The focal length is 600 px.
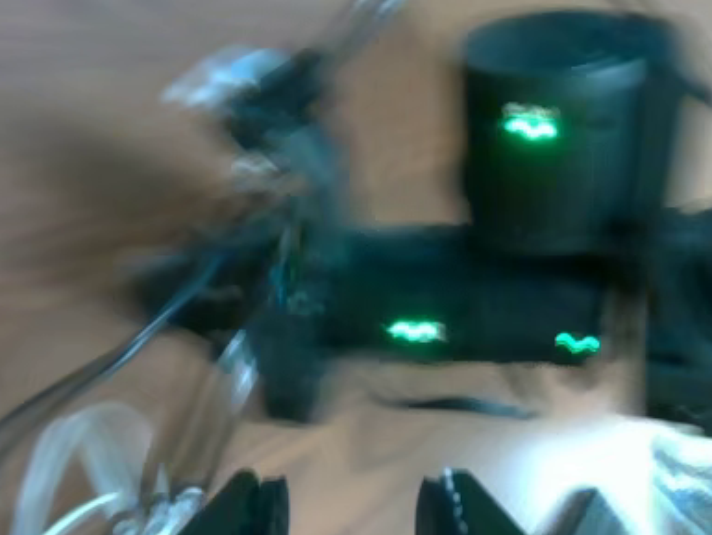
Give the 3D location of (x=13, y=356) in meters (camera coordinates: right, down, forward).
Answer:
(-0.212, 0.055, 0.367)

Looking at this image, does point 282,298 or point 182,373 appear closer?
point 282,298

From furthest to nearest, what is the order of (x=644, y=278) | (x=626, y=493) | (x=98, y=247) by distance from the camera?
1. (x=626, y=493)
2. (x=98, y=247)
3. (x=644, y=278)

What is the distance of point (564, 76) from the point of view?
6.33 inches

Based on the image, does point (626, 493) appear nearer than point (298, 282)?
No

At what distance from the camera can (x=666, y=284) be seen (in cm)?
19.5

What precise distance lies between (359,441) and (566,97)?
0.382 meters

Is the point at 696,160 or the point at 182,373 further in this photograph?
the point at 696,160

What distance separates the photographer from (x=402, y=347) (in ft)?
0.731

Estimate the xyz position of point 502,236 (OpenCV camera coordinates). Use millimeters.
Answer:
(47, -10, 193)

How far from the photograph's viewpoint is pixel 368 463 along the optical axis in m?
0.484

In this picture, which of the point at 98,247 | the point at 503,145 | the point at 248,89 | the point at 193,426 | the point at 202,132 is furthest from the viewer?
the point at 202,132

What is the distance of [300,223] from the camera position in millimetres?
233

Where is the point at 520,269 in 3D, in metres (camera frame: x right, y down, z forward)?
(0.056, 0.001, 0.205)

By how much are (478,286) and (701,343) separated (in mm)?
72

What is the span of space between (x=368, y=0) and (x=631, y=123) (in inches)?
32.37

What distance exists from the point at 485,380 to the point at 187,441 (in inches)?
13.07

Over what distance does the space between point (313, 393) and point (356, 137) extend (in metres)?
0.517

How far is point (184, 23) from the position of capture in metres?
0.628

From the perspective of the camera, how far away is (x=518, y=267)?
8.07 inches

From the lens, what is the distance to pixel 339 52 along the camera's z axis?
2.564 feet

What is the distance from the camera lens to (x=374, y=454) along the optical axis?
1.617 feet
